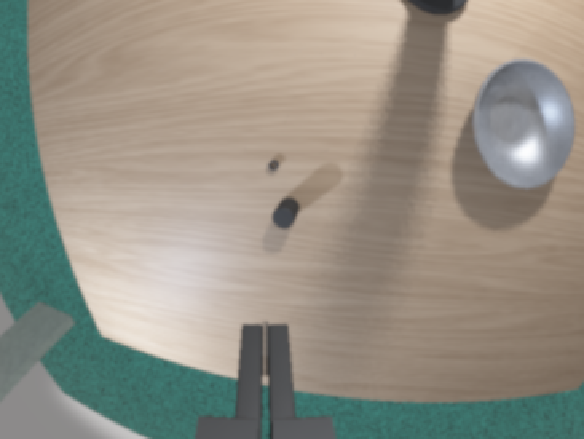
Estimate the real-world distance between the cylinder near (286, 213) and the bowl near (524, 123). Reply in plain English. The actual distance between the cylinder near (286, 213) and the bowl near (524, 123) is close to 34.3 centimeters.
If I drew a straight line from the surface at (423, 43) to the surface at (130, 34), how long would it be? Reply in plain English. From the surface at (423, 43) to the surface at (130, 34) it is 41.2 centimeters.
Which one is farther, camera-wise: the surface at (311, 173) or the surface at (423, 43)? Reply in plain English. Looking at the surface at (311, 173) and the surface at (423, 43), the one further back is the surface at (311, 173).
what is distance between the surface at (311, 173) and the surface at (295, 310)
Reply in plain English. The surface at (311, 173) and the surface at (295, 310) sit about 23.9 centimeters from each other.
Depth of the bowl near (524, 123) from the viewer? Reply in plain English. The picture puts the bowl near (524, 123) at a depth of 29.8 centimeters.
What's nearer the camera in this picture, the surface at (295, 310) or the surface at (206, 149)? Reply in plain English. Of the surface at (295, 310) and the surface at (206, 149), nearest the camera position is the surface at (206, 149).
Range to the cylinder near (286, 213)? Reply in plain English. Seen from the camera, the cylinder near (286, 213) lies at a depth of 37.7 centimeters.
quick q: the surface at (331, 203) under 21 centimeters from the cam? Nope.
